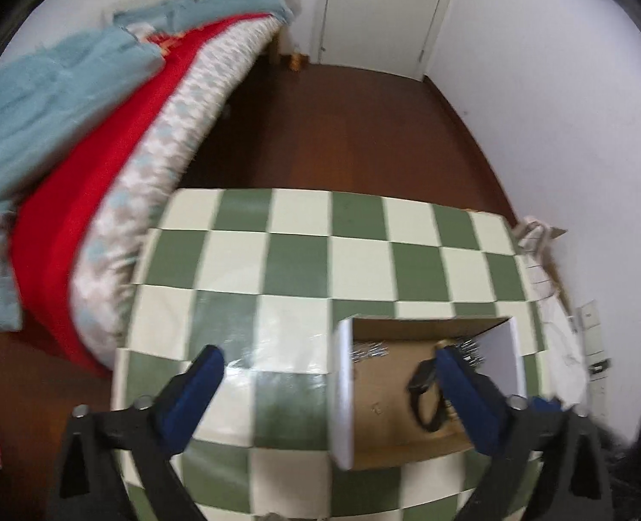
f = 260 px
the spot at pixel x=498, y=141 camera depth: 100.6 centimetres
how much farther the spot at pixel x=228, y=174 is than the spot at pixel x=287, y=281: 67.9 centimetres
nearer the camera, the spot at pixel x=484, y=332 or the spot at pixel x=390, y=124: the spot at pixel x=484, y=332
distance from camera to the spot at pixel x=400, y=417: 22.5 centimetres
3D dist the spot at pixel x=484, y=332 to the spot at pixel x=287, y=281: 23.4 centimetres
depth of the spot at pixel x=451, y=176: 112.4 centimetres
